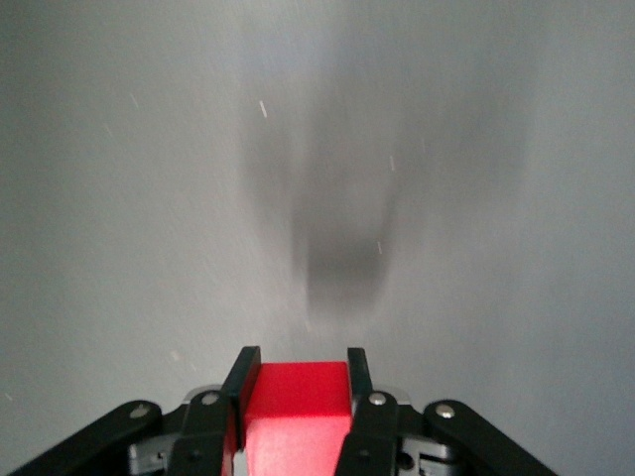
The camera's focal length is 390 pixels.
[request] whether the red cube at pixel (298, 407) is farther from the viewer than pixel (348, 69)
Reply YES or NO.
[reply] NO
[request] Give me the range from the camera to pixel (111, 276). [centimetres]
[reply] That's 21.2 centimetres.
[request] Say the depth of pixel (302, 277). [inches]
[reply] 8.3 inches, roughly.
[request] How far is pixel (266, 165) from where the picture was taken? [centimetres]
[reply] Depth: 19.8 centimetres.
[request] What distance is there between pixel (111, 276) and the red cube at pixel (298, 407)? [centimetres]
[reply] It's about 14.5 centimetres.
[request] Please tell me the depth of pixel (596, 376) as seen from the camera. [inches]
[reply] Roughly 8.9 inches from the viewpoint.
